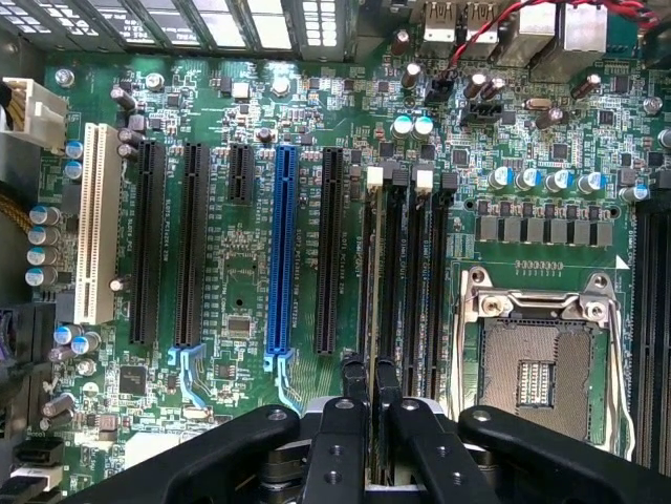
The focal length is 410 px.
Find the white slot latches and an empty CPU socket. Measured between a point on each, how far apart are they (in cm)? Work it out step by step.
White slot latches: pixel (374, 176), depth: about 16.9 cm
Empty CPU socket: pixel (535, 362), depth: about 18.4 cm
Difference across the image: about 10.9 cm
Depth difference = 18.4 - 16.9 = 1.5 cm
Total distance = sqrt(difference across the image^2 + depth difference^2) = sqrt(10.9^2 + 1.5^2) = 11.0 cm
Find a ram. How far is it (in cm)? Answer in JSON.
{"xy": [369, 275], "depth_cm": 18.5}
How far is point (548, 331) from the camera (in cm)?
18.4
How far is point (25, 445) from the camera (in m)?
0.180
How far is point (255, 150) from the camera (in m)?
0.189
